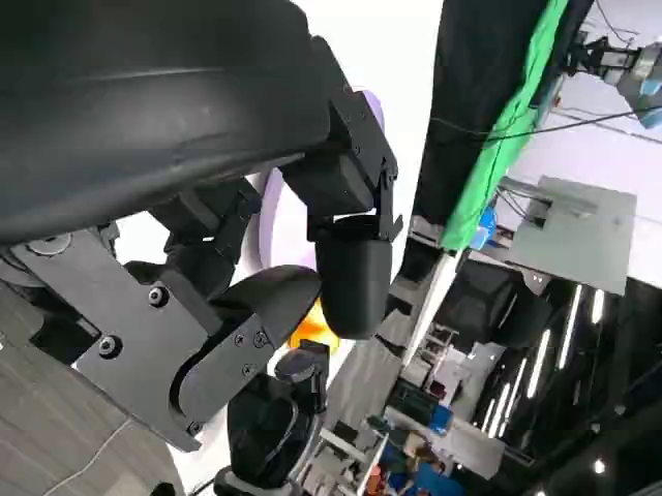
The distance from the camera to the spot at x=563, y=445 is 4.35 m.
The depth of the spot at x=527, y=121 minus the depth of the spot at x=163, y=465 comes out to -0.46 m.
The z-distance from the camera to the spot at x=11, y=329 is 0.84 m.
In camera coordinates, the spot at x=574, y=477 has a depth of 4.05 m.
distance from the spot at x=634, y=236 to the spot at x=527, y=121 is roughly 1.43 m
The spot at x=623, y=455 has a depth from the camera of 3.57 m.
